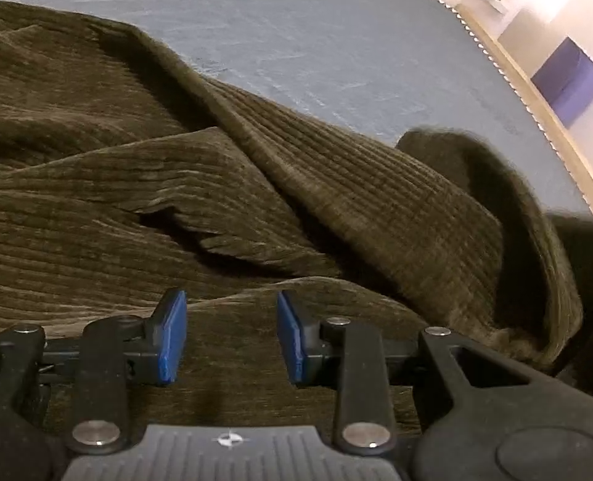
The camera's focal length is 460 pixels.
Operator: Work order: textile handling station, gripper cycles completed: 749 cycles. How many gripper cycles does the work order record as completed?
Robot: The work order records 749 cycles as completed.
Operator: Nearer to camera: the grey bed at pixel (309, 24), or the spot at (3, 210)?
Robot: The spot at (3, 210).
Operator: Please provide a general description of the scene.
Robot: A gripper is positioned over a crumpled piece of ribbed, dark olive-brown fabric. The fabric lies on a flat surface bordered by a pale strip, beyond which a purple object is partly visible.
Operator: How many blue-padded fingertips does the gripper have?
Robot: Two fingertips.
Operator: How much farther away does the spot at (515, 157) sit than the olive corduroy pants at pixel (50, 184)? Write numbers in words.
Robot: Five hundred thirty-three millimetres.
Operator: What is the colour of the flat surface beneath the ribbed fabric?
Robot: The flat surface is greyish blue.
